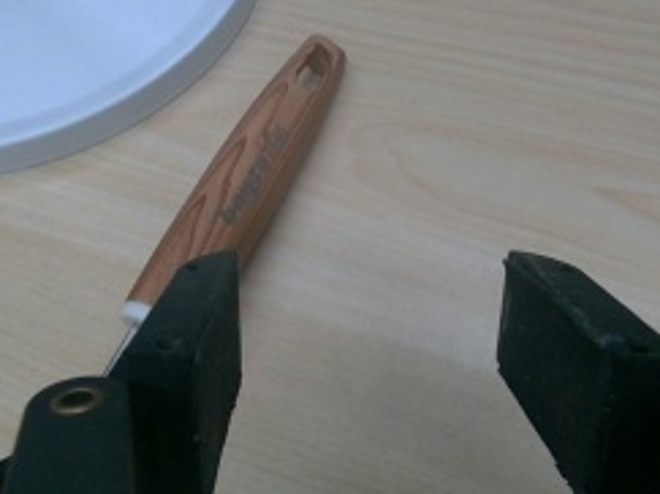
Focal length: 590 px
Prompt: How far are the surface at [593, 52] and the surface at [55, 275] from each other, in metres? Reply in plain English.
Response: Around 0.203 m.

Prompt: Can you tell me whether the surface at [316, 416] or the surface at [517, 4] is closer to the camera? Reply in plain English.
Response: Should be the surface at [316, 416].

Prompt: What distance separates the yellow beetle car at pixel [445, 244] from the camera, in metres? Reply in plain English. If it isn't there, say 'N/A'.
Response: N/A

